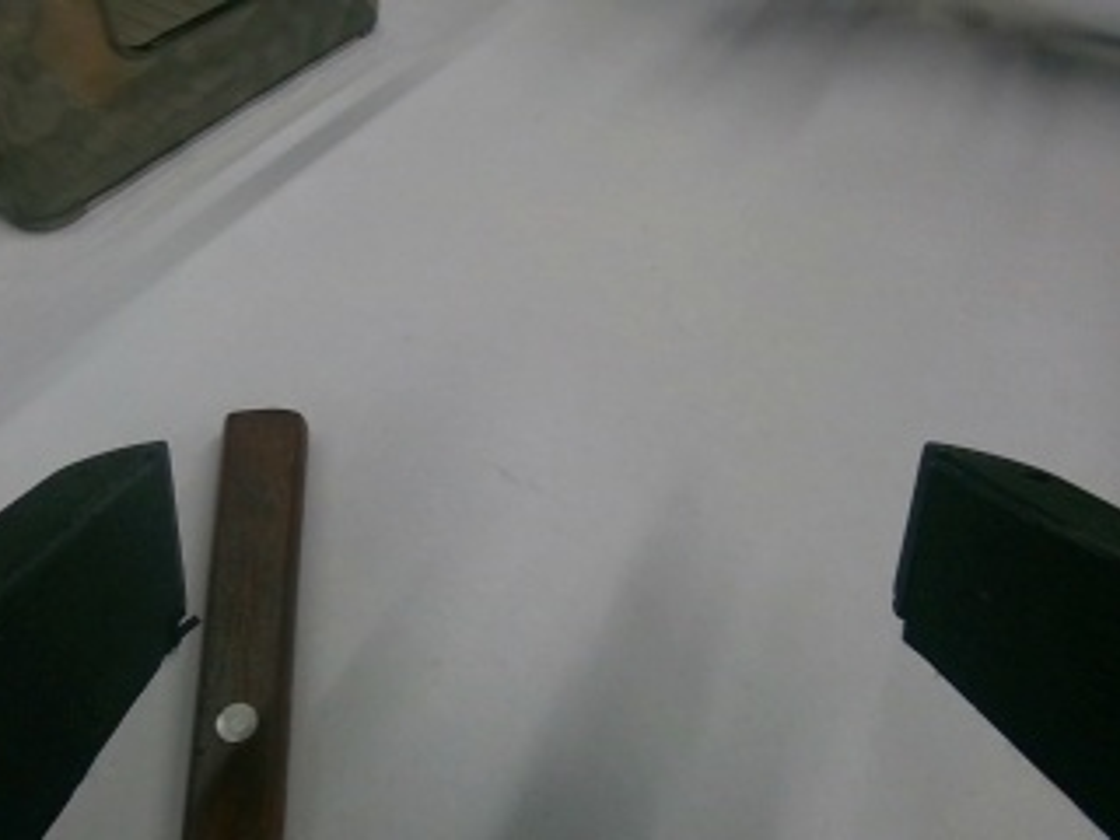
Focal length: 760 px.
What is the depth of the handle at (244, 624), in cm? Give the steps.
Real size ≈ 1.4 cm
Edges: (206, 622), (293, 628)
Size in pixels = √((293 - 206)² + (628 - 622)²) = 87 px
Depth = focal length × real size / size in pixels = 760 × 1.4 / 87 = 12.2 cm
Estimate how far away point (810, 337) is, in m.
0.196
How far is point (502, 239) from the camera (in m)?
0.205
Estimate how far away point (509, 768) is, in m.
0.124
